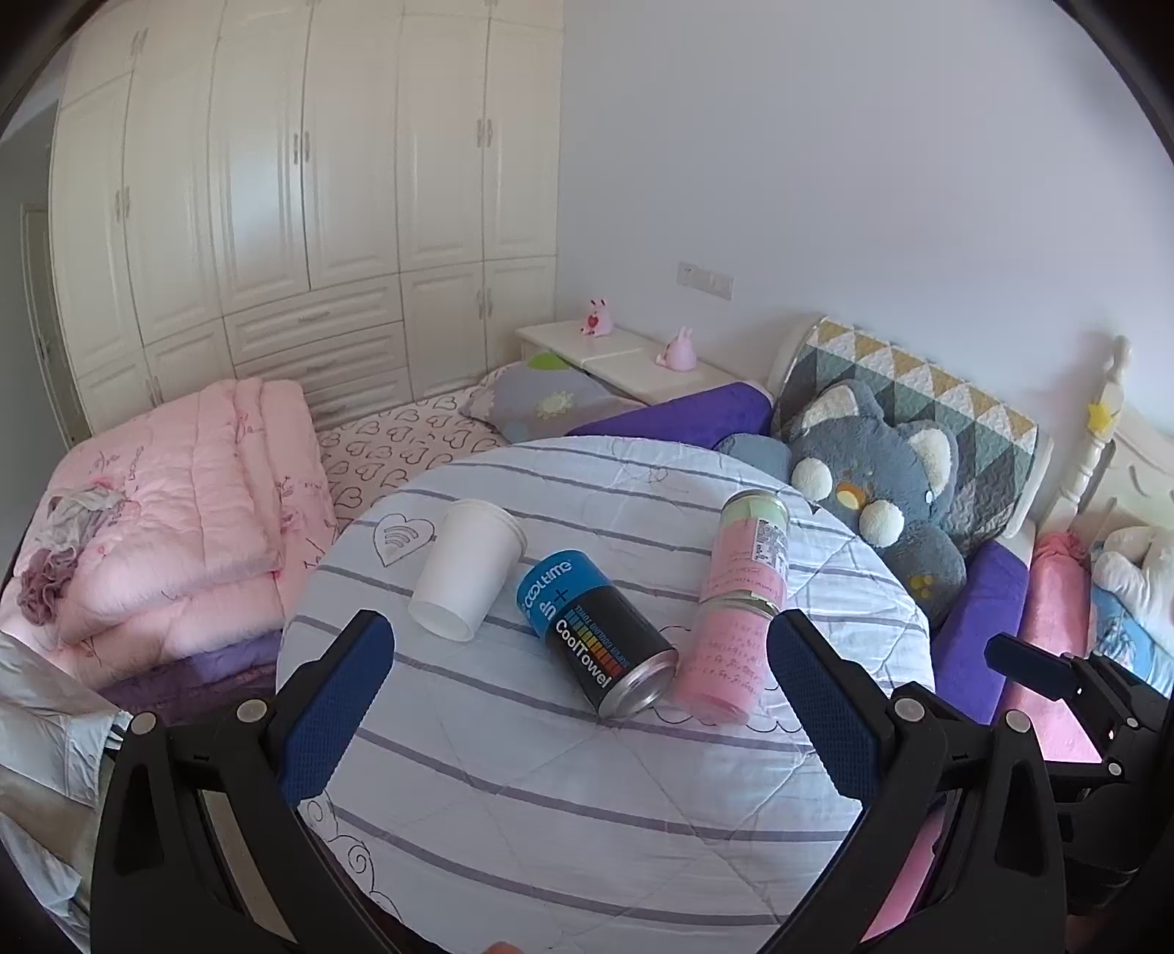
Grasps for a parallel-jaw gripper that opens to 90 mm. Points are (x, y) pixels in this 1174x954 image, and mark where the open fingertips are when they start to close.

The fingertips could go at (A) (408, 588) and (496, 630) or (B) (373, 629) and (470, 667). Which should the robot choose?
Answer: A

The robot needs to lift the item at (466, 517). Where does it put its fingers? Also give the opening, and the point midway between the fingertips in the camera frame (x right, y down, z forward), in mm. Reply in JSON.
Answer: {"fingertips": [[422, 562], [512, 586]], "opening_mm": 76, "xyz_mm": [-83, 69, 328]}

